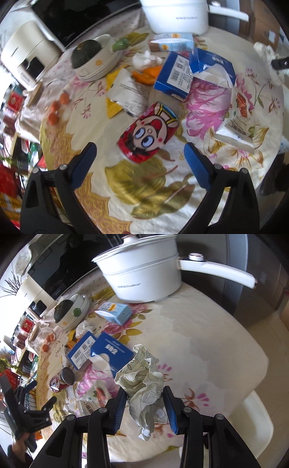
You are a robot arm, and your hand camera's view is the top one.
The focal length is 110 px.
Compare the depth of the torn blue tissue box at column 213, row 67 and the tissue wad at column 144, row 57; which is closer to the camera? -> I'd say the torn blue tissue box.
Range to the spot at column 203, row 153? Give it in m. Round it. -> It's roughly 0.14 m from the lens.
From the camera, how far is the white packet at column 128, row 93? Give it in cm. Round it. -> Around 19 cm.
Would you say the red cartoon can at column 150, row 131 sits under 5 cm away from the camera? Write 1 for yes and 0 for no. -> 0
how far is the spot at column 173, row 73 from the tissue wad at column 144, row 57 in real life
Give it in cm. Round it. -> Somewhere around 9 cm.
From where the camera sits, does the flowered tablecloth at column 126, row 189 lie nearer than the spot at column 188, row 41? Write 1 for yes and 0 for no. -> 1
